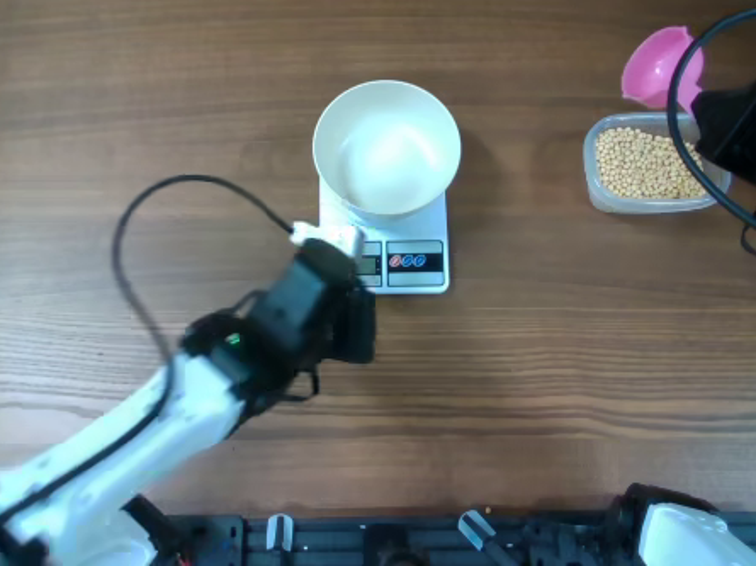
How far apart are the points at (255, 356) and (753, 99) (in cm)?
40.5
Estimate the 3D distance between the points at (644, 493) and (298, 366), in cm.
33.1
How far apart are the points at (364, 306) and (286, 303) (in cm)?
12.6
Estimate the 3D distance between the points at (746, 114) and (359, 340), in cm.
37.0
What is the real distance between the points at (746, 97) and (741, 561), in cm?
32.9
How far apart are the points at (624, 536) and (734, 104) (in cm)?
39.1
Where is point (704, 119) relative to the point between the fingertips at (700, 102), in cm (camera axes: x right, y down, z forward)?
-0.7, 1.8, -2.1
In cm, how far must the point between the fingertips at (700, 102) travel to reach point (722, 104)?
2.9
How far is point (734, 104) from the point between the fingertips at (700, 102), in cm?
4.1
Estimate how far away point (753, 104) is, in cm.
54.8
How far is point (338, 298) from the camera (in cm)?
62.5
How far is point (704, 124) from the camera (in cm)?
63.3
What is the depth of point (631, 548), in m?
0.693
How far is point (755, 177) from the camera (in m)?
0.575
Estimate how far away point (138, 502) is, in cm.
70.8
